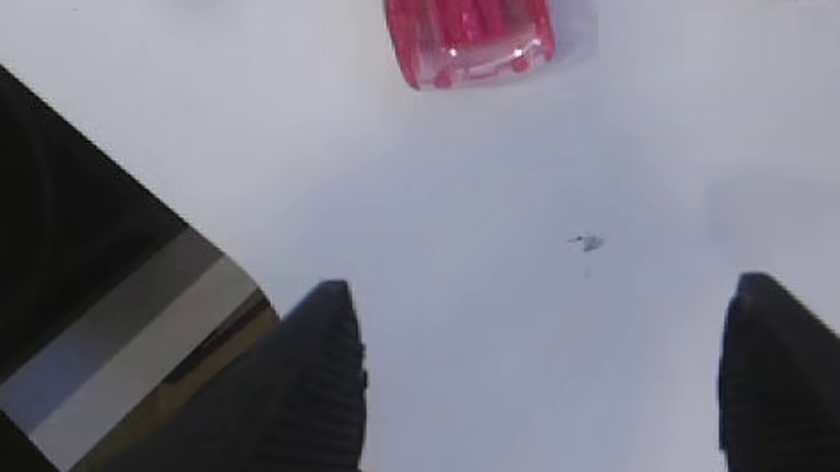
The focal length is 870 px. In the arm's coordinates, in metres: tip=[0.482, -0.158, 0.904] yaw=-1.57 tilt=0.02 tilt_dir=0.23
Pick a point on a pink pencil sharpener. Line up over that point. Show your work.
Pink pencil sharpener: pixel (467, 11)
Spot straight below the gripper: (529, 73)
Error right in the image ~ -0.014 m
Error up in the image ~ 0.014 m
Image right, in the arm's axes = (cos(yaw), sin(yaw)) = (cos(-1.57), sin(-1.57)) = (0.001, -1.000)
Image up, in the arm's axes = (-sin(yaw), cos(yaw)) = (1.000, 0.001)
Move = error right * image right + error up * image up = -0.014 * (0.001, -1.000) + 0.014 * (1.000, 0.001) = (0.014, 0.014) m
Target = tip + move = (0.482, -0.158) + (0.014, 0.014) = (0.496, -0.144) m
Distance to move = sqrt(0.014**2 + 0.014**2) = 0.01980 m
Lined up to begin with (within 0.02 m)? 0.01980 < 0.02, so yes
